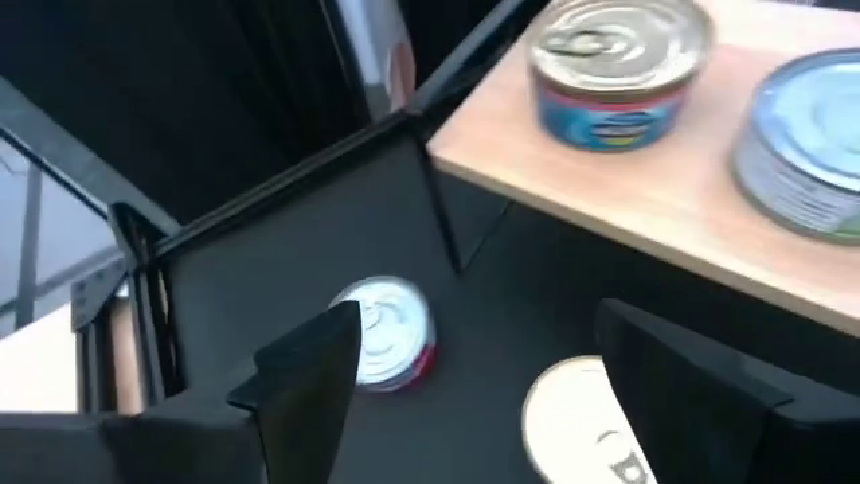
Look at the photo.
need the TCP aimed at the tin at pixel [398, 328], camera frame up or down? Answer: Down
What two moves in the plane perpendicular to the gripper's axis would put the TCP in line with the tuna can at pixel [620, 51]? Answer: Right: 0.08 m; up: 0.07 m
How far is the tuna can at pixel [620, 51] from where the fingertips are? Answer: 0.17 m
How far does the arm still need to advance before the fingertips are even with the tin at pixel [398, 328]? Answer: 0.19 m
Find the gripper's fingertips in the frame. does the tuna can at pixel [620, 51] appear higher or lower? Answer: Higher
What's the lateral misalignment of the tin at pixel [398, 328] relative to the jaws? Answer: Left: 0.04 m
